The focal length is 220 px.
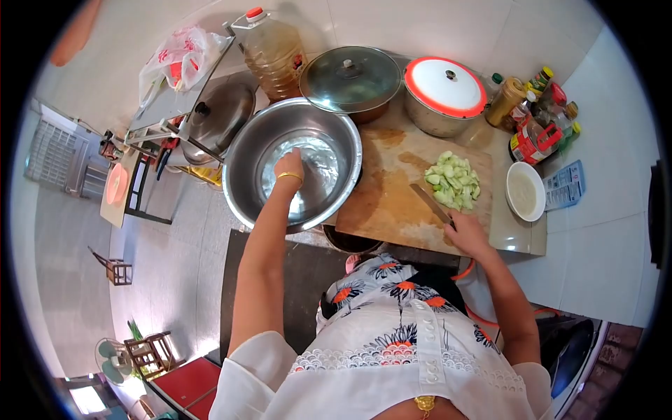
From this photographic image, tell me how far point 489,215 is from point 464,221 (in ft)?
0.599

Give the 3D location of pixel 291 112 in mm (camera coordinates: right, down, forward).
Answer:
(-122, -264, 504)

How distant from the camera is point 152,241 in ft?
4.345

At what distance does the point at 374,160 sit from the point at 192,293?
159.8cm

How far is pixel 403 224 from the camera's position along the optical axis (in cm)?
48.4

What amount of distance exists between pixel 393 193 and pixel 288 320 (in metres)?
1.168

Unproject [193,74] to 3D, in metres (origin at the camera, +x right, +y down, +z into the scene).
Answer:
(-0.327, -0.314, 0.324)

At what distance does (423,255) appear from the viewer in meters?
1.146

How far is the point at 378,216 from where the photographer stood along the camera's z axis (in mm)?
496

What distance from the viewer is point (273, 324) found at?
0.246 metres

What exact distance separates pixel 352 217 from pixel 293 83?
1.330 feet

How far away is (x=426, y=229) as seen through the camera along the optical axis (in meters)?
0.479

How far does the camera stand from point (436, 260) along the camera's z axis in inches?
45.14

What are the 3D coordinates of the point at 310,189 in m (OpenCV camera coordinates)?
(-0.073, -0.065, 0.569)

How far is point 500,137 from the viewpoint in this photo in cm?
51.1

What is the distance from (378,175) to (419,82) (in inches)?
10.18

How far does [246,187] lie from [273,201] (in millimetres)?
200

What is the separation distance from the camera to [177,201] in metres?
1.444
